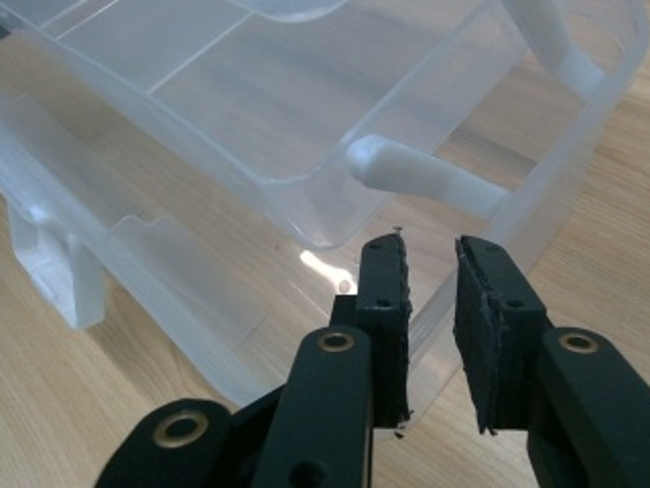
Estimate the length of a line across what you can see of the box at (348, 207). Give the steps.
True size ≈ 23.4 cm
Endpoints: (9, 207), (567, 207)
Apparent size = 567 − 9 = 558 px
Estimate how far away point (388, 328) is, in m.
0.08
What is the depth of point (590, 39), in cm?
29.8
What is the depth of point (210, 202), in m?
0.28
